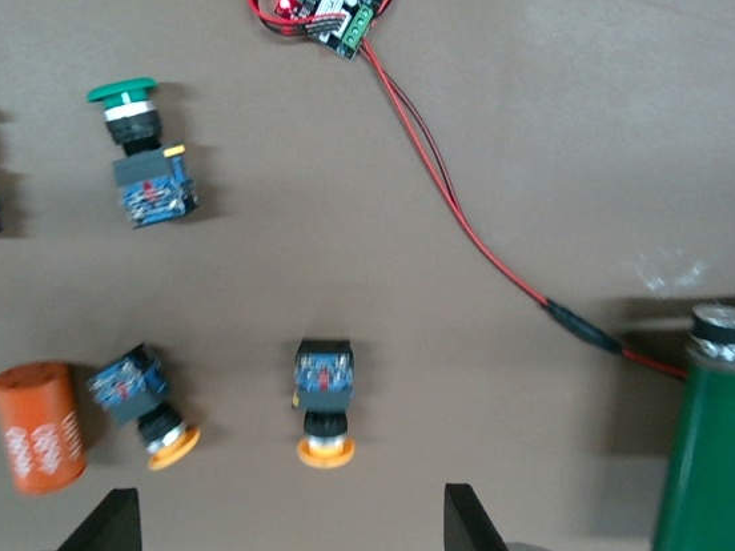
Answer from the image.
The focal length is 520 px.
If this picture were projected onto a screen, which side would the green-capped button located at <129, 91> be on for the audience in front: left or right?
Left.
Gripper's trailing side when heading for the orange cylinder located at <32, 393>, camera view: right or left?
Right.
